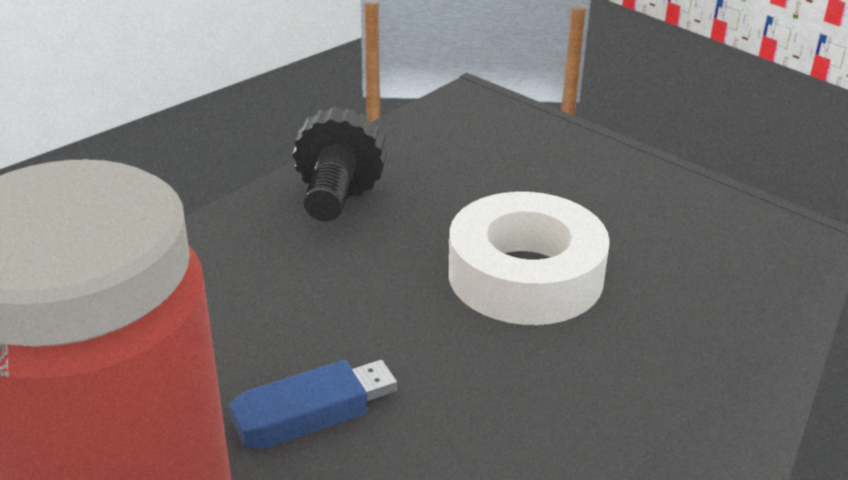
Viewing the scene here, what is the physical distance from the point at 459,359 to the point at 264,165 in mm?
2713

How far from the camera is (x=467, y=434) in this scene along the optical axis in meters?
0.335

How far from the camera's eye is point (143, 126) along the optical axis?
3.201m

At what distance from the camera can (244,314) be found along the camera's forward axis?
15.06 inches

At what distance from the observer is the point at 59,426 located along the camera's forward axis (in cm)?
22.8

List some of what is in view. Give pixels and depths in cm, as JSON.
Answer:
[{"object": "bolt", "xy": [337, 159], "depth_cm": 42.1}]

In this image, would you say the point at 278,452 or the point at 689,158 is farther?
the point at 689,158

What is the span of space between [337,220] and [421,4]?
60.99 inches

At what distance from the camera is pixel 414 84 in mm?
2017

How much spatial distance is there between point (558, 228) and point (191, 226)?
0.149m

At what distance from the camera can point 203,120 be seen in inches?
127.42

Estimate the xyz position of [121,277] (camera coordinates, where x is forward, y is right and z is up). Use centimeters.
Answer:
(21.8, -6.3, -0.8)

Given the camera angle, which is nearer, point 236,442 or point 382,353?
point 236,442

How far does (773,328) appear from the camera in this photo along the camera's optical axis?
38.0 cm

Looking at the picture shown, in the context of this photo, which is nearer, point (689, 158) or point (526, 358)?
point (526, 358)

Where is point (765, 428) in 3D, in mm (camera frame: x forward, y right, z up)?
(431, 141, -78)

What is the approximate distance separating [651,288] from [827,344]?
11.0cm

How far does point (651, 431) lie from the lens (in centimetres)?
33.7
